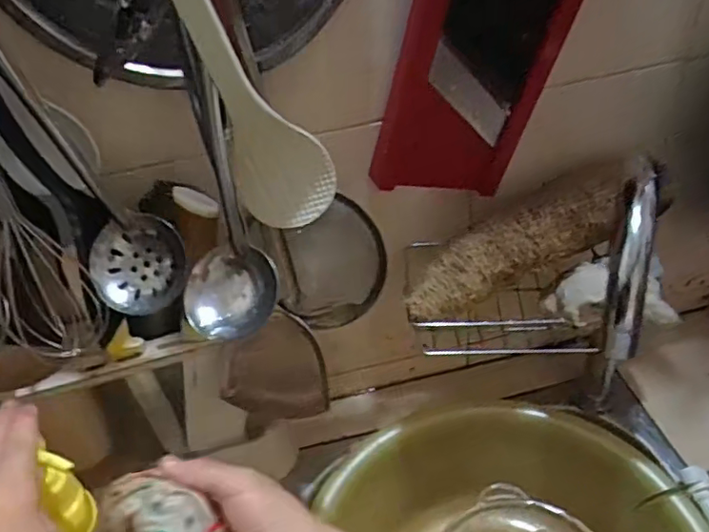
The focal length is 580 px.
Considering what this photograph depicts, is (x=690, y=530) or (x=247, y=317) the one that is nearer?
(x=247, y=317)

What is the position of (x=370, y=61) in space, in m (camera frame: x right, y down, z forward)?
(0.013, -0.166, 0.469)

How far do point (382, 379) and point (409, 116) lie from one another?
34.4cm

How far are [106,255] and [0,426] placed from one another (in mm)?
128

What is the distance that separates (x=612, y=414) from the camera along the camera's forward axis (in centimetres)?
66.3

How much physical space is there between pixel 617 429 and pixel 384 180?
374mm

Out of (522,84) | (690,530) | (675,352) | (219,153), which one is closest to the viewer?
(219,153)

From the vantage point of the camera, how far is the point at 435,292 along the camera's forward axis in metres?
0.487

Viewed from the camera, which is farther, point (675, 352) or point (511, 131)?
point (675, 352)

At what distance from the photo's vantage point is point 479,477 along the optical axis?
659mm

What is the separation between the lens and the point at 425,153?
472mm

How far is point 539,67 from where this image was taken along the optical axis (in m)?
0.436

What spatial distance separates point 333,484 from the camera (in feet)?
1.945

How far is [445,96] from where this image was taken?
1.475 ft

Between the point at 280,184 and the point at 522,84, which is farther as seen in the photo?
the point at 522,84

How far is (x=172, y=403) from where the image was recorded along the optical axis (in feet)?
1.737

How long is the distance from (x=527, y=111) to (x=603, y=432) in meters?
0.360

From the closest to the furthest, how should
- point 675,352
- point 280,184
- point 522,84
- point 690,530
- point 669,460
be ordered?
point 280,184
point 522,84
point 690,530
point 669,460
point 675,352

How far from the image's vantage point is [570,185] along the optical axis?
49.4 cm

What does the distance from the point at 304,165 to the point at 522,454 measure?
0.419 m

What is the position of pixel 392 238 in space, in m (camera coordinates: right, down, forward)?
(0.037, -0.026, 0.563)

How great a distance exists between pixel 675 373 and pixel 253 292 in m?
0.541

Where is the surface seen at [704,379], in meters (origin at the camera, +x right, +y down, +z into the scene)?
(0.406, 0.132, 0.670)
